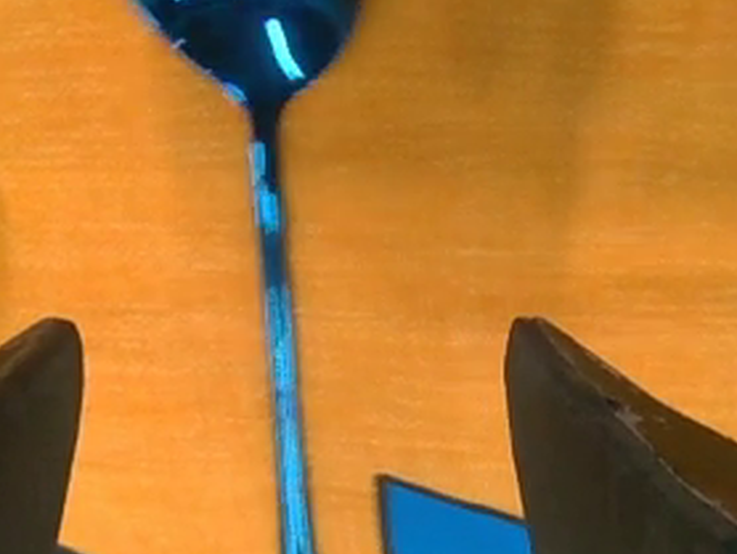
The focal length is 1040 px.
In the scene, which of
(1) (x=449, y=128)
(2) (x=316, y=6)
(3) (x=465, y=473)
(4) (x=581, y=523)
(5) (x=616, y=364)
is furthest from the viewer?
(3) (x=465, y=473)

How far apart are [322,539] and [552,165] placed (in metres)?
0.10

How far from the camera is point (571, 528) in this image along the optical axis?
0.386ft

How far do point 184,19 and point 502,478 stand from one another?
0.11 meters

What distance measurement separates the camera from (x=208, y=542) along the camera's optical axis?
230 millimetres

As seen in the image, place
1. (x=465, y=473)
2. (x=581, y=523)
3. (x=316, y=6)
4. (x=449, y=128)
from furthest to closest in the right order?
(x=465, y=473), (x=449, y=128), (x=316, y=6), (x=581, y=523)

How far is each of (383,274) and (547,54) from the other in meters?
0.05

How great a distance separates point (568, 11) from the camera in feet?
0.50

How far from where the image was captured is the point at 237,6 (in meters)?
0.14

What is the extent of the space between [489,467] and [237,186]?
7.4cm

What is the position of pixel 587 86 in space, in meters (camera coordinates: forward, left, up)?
(0.158, -0.033, 0.029)

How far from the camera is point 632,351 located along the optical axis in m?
0.18

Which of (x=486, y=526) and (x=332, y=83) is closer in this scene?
(x=332, y=83)

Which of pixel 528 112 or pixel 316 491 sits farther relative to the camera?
pixel 316 491

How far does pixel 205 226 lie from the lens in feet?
0.60

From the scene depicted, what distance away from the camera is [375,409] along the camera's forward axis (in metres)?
0.20

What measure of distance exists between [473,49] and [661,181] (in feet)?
0.12

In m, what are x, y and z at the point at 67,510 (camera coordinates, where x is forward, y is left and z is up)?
(0.233, 0.067, -0.052)

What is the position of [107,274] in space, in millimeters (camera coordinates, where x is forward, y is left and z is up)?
(194, 49, 1)

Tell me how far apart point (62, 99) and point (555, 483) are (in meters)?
0.10

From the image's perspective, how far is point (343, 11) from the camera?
0.15m

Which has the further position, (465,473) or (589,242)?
(465,473)

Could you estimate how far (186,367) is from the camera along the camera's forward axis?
0.667 feet
